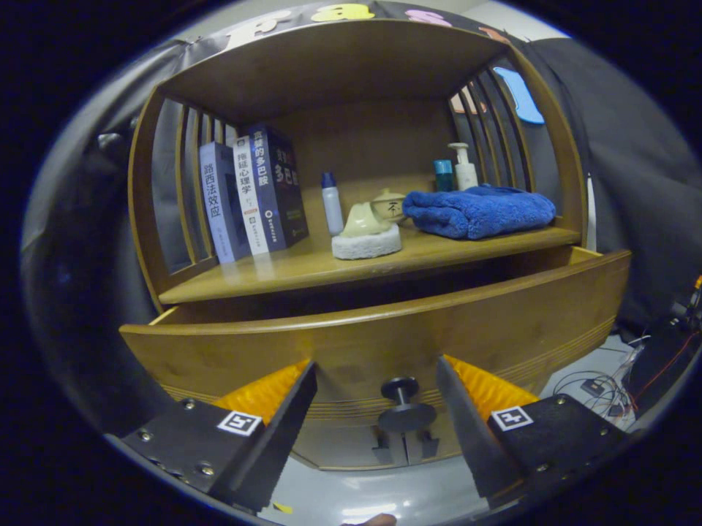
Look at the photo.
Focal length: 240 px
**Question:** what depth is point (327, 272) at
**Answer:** about 0.215 metres

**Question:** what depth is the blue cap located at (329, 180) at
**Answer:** about 0.430 metres

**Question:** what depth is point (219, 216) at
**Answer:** about 0.357 metres

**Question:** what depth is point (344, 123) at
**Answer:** about 0.479 metres

